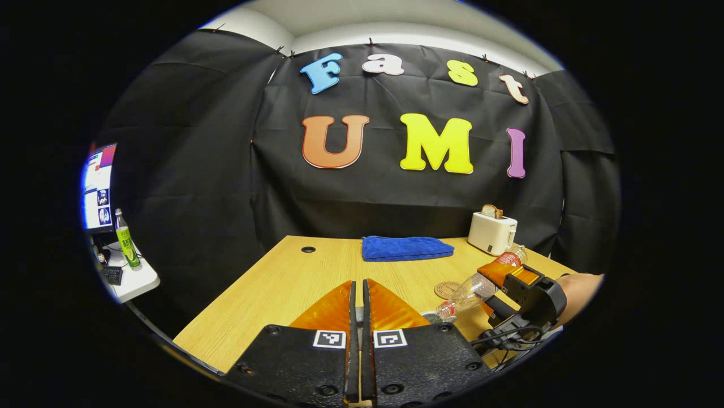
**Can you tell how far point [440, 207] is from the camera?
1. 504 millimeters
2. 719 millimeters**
2

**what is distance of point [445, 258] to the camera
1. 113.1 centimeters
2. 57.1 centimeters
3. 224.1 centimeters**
2

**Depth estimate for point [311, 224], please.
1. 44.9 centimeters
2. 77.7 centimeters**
2

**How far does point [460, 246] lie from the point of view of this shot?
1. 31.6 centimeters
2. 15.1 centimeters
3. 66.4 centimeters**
3

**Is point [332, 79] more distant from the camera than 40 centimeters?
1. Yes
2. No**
1

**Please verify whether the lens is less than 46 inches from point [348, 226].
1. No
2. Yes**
2

